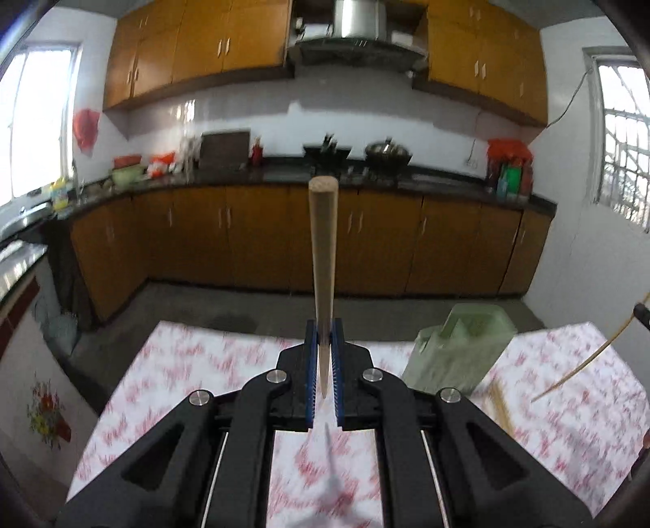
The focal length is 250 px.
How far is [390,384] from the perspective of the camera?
7.3 cm

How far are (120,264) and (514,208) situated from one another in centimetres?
267.1

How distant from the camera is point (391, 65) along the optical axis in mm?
1300

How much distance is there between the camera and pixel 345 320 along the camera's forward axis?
57.68 inches

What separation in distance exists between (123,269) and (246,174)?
108.0 cm

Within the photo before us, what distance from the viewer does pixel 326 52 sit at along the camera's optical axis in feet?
3.80

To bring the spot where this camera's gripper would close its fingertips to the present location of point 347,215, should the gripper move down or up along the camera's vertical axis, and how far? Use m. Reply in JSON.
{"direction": "up", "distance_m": 0.308}

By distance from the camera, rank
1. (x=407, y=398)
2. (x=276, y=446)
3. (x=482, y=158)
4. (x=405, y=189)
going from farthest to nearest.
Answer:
(x=482, y=158), (x=405, y=189), (x=276, y=446), (x=407, y=398)

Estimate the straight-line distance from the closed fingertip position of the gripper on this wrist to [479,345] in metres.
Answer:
0.24

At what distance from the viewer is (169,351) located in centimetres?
37.3

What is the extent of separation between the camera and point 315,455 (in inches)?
9.81

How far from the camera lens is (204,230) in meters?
1.43

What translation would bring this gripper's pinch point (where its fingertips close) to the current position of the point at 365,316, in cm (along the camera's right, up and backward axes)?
(25.4, -28.5, -137.7)

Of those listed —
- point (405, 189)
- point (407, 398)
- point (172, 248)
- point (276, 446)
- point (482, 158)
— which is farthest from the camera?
point (482, 158)

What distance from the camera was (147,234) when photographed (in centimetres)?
144.4

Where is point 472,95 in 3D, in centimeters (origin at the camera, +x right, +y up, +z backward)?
(103.7, 118.2, -122.7)

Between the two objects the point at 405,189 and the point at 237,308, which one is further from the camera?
the point at 237,308

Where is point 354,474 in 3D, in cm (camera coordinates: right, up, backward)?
(3.7, -25.7, -22.4)

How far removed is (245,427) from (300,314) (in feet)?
4.84

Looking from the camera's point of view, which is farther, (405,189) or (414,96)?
(414,96)

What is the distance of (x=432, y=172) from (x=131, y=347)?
240.9 cm

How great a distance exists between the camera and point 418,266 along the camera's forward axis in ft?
4.99

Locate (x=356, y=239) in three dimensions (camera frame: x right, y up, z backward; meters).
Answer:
(0.188, 0.145, -1.445)

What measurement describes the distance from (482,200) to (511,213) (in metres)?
0.28

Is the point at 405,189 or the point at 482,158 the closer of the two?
the point at 405,189

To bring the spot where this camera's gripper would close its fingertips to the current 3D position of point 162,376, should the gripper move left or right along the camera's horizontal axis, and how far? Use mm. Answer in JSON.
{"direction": "left", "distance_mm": 267}

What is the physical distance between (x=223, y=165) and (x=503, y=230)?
82.33 inches
